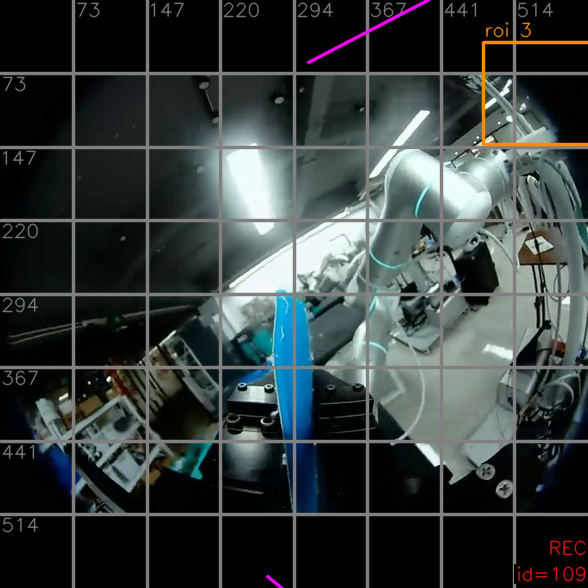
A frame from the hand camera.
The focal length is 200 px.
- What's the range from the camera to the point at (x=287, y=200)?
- roughly 3.36 meters
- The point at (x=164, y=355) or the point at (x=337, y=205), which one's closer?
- the point at (x=164, y=355)
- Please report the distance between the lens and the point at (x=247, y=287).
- roughly 4.55 meters
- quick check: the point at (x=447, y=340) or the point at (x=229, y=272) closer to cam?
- the point at (x=447, y=340)
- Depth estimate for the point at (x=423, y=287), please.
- roughly 1.71 meters
